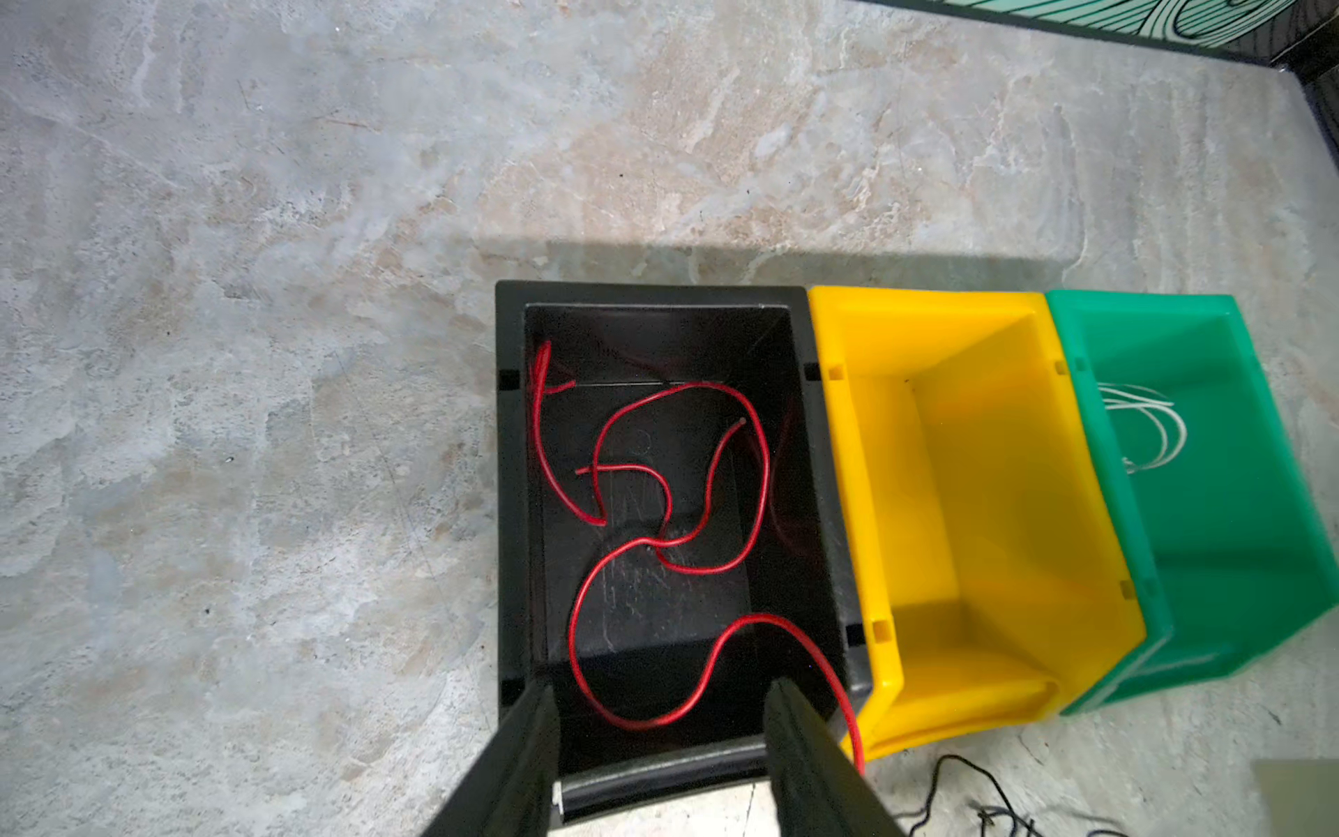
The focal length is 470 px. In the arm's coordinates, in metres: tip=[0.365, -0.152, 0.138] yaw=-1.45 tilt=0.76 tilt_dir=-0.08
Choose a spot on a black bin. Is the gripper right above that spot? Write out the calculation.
Black bin: pixel (639, 338)
Where the gripper would land: (604, 629)
Offset right in the picture ≈ 0.009 m
Offset up in the picture ≈ 0.112 m
Picture right, in the arm's axes = (cos(yaw), sin(yaw)) = (cos(-1.45), sin(-1.45)) = (0.121, -0.993)
Picture up, in the arm's axes = (-sin(yaw), cos(yaw)) = (0.993, 0.121)
Move = offset right * picture right + offset up * picture up = 0.009 * (0.121, -0.993) + 0.112 * (0.993, 0.121) = (0.112, 0.005) m
Goal = tip + move = (0.365, -0.152) + (0.112, 0.005) = (0.477, -0.147) m
Distance to move = sqrt(0.112^2 + 0.005^2) = 0.112 m
Lined up (within 0.02 m)? 0.112 >= 0.02, so no
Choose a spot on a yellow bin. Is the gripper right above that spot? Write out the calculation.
Yellow bin: pixel (992, 577)
Where the gripper would land: (604, 629)
Offset right in the picture ≈ 0.190 m
Offset up in the picture ≈ 0.019 m
Picture right, in the arm's axes = (cos(yaw), sin(yaw)) = (cos(-1.45), sin(-1.45)) = (0.121, -0.993)
Picture up, in the arm's axes = (-sin(yaw), cos(yaw)) = (0.993, 0.121)
Move = offset right * picture right + offset up * picture up = 0.190 * (0.121, -0.993) + 0.019 * (0.993, 0.121) = (0.042, -0.186) m
Goal = tip + move = (0.365, -0.152) + (0.042, -0.186) = (0.407, -0.338) m
Distance to move = sqrt(0.042^2 + (-0.186)^2) = 0.191 m
Lined up (within 0.02 m)? 0.191 >= 0.02, so no
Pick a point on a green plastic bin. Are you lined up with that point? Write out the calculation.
Green plastic bin: pixel (1183, 542)
Where the gripper would land: (604, 629)
Offset right in the picture ≈ 0.308 m
Offset up in the picture ≈ 0.035 m
Picture right, in the arm's axes = (cos(yaw), sin(yaw)) = (cos(-1.45), sin(-1.45)) = (0.121, -0.993)
Picture up, in the arm's axes = (-sin(yaw), cos(yaw)) = (0.993, 0.121)
Move = offset right * picture right + offset up * picture up = 0.308 * (0.121, -0.993) + 0.035 * (0.993, 0.121) = (0.072, -0.302) m
Goal = tip + move = (0.365, -0.152) + (0.072, -0.302) = (0.437, -0.454) m
Distance to move = sqrt(0.072^2 + (-0.302)^2) = 0.310 m
Lined up (within 0.02 m)? 0.310 >= 0.02, so no
